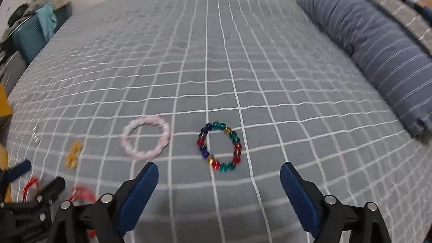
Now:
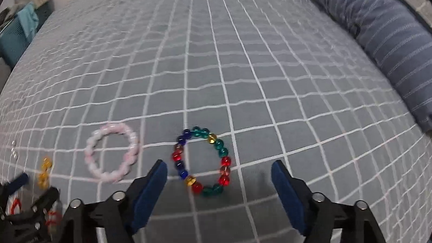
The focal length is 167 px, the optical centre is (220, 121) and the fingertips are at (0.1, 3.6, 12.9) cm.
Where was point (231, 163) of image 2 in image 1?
[242, 148]
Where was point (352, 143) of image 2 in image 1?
[338, 141]
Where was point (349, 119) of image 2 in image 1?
[336, 123]
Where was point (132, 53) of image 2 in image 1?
[158, 64]
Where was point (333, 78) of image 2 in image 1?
[325, 91]
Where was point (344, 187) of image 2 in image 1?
[330, 173]
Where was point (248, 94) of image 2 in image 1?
[254, 101]
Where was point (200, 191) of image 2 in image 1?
[218, 167]
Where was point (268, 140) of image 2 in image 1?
[269, 133]
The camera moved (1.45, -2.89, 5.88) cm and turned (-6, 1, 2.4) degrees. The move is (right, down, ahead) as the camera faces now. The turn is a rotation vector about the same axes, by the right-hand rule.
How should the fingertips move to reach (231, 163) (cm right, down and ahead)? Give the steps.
In image 1: (242, 148)
Lens distortion: small
With the camera's turn undone = (242, 148) rotated by (6, -1, -2.4) degrees = (240, 129)
Shift in y = 129 - 163 = -34 px
Pixels from centre = 129 - 121 = 8 px
Depth = (focal length · move down - pixels from centre · move ahead) / shift = (167 · (-2.89) - 8 · 5.88) / (-34) = (-482.63 - 47.04) / (-34) = -529.67 / (-34) = 15.6 cm
Right of the camera ≈ 1.0 cm
Down from the camera ≈ 4.1 cm
Offset = (right, down, depth) - fingertips = (1.0, 4.1, 15.6) - (0.1, 3.6, 12.9) = (0.9, 0.5, 2.7) cm
If I closed now, would that point be between the fingertips? no
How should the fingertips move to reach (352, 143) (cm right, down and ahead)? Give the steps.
In image 1: (338, 141)
Lens distortion: too large to triangulate
Depth by eye ≈ 17.0 cm
Right of the camera ≈ 17.5 cm
Down from the camera ≈ 3.0 cm
Offset = (right, down, depth) - fingertips = (17.5, 3.0, 17.0) - (0.1, 3.6, 12.9) = (17.4, -0.6, 4.1) cm
If I closed now, would that point be between the fingertips? no
